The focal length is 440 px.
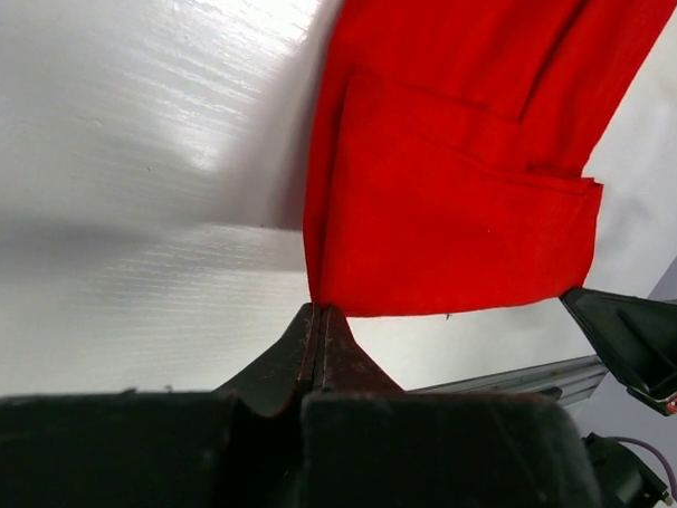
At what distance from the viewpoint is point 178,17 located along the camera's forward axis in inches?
4.90

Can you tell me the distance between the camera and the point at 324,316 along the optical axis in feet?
0.42

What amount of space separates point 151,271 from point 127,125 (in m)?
0.05

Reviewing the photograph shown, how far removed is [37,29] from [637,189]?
0.46m

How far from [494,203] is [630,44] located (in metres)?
0.12

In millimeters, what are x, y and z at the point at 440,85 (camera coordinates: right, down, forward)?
(45, -74, 193)

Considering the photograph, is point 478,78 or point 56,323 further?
point 478,78

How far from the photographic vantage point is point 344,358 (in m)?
0.10

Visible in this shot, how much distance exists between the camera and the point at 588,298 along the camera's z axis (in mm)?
297

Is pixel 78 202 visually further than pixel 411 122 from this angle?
No

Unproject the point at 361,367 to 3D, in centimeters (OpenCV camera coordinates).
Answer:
(0.5, 2.3, 8.9)

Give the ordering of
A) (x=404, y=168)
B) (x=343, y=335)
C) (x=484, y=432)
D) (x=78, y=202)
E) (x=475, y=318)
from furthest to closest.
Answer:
(x=475, y=318), (x=404, y=168), (x=78, y=202), (x=343, y=335), (x=484, y=432)

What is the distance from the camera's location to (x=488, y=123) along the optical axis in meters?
0.22

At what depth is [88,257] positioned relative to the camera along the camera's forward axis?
0.14 m

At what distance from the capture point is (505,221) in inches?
10.44

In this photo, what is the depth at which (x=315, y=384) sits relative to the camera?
81 millimetres

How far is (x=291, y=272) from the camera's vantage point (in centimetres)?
19.9

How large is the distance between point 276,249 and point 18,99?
0.10 meters

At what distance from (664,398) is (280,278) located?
0.25m

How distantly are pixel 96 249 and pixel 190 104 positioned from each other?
5.6 cm

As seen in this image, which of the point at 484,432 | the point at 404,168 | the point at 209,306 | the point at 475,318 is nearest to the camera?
the point at 484,432

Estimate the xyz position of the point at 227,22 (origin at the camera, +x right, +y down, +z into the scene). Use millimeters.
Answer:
(-34, -70, 133)

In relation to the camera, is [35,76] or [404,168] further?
[404,168]
